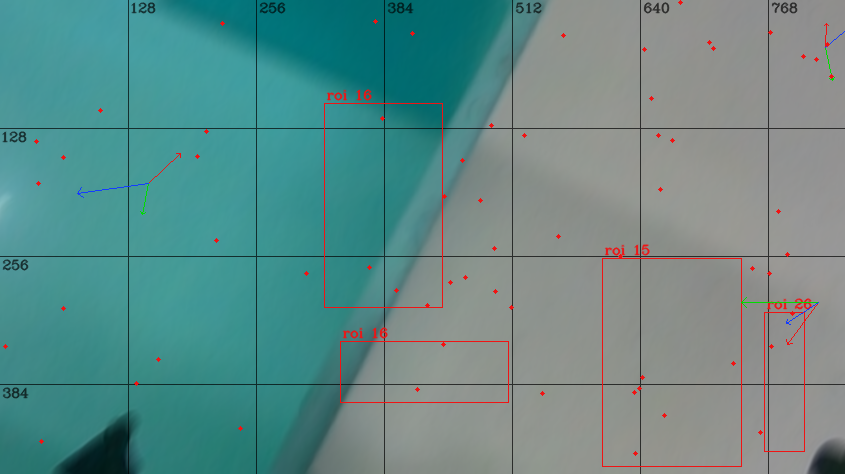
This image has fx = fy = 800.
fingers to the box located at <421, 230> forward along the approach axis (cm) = 0.7
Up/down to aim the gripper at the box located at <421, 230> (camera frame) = up
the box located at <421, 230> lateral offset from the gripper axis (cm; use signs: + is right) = -0.6
